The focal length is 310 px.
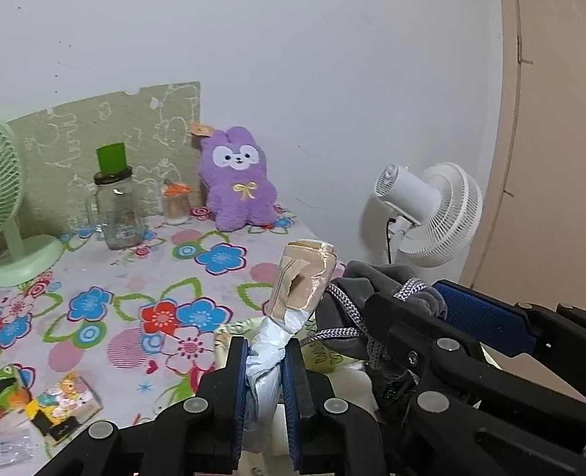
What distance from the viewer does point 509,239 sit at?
3.139 feet

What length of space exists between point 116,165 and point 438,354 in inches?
20.39

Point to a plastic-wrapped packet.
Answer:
[291,305]

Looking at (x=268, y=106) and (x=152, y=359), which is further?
(x=268, y=106)

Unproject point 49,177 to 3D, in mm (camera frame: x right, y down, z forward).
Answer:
(-500, -141, 488)

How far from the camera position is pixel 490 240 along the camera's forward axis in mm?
1049

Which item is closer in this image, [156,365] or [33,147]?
[156,365]

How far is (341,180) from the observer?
31.59 inches

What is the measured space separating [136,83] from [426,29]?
787 mm

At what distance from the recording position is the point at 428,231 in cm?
70.3

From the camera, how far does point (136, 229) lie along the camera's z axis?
0.493m

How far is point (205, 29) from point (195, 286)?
0.507 metres

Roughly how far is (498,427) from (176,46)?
67.6 cm

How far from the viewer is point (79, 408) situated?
197 mm

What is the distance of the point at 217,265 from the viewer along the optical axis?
1.507 feet

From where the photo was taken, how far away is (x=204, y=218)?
605 mm

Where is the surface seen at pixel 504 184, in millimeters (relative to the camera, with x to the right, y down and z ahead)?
(797, -216, 946)
